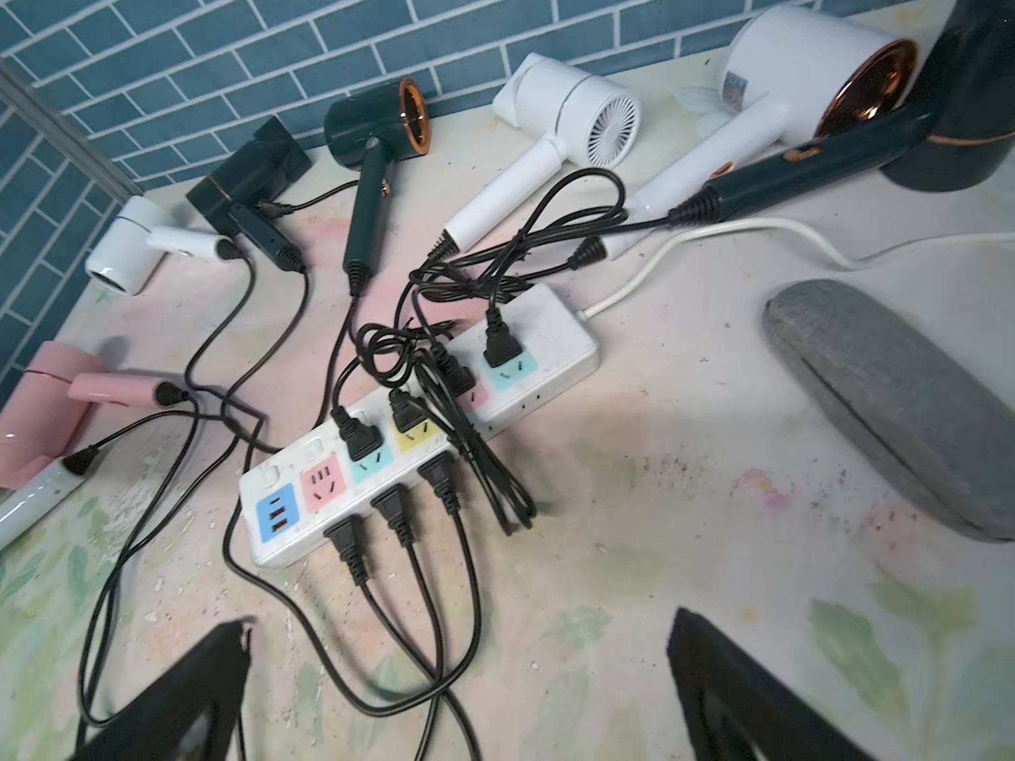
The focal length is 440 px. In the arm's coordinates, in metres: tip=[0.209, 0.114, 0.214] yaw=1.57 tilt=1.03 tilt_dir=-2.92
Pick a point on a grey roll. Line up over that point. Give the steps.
Grey roll: pixel (909, 399)
Spot straight below the gripper: (564, 650)
Offset right in the image ≈ 0.196 m
Offset up in the image ≈ 0.109 m
Image right, in the arm's axes = (cos(yaw), sin(yaw)) = (cos(1.57), sin(1.57)) = (0.001, 1.000)
Image up, in the arm's axes = (-sin(yaw), cos(yaw)) = (-1.000, 0.001)
Move = offset right × image right + offset up × image up = 0.196 × (0.001, 1.000) + 0.109 × (-1.000, 0.001) = (-0.109, 0.196) m
Target = tip + move = (0.209, 0.114) + (-0.109, 0.196) = (0.100, 0.310) m
Length of the move = √((-0.109)² + 0.196²) = 0.224 m
Lined up before the move (within 0.02 m)? 0.224 ≥ 0.02, so no
